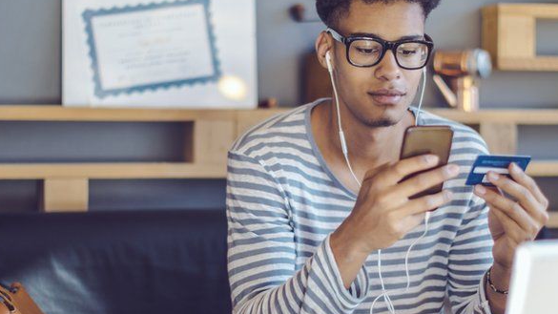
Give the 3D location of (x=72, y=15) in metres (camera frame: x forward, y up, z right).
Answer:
(2.92, 0.39, -0.57)

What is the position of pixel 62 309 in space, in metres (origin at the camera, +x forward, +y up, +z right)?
(2.53, -0.37, -0.53)

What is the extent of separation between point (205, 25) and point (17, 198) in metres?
0.73

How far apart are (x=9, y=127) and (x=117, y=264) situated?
61cm

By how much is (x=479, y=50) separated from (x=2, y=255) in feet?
4.82

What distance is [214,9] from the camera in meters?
3.02

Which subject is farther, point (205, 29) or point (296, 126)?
point (205, 29)

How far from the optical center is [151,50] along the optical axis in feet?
9.82

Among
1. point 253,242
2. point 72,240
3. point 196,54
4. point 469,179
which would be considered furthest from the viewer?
point 196,54

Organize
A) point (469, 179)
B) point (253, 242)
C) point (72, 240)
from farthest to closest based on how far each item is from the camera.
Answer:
1. point (72, 240)
2. point (253, 242)
3. point (469, 179)

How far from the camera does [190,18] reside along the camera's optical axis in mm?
3016

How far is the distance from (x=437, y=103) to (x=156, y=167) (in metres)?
0.92

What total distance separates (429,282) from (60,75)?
1.39 meters

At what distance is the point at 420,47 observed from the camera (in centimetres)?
188

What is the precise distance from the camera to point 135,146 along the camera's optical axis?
3.02 meters

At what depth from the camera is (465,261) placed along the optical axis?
6.53 ft

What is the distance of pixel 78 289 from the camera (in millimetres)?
2540

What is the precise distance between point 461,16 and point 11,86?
1.38m

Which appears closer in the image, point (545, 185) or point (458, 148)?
point (458, 148)

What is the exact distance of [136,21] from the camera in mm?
2978

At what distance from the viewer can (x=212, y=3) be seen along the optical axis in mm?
3022

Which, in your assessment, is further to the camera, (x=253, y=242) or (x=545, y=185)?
(x=545, y=185)

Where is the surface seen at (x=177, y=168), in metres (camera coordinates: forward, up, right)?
(2.93, -0.03, -0.28)
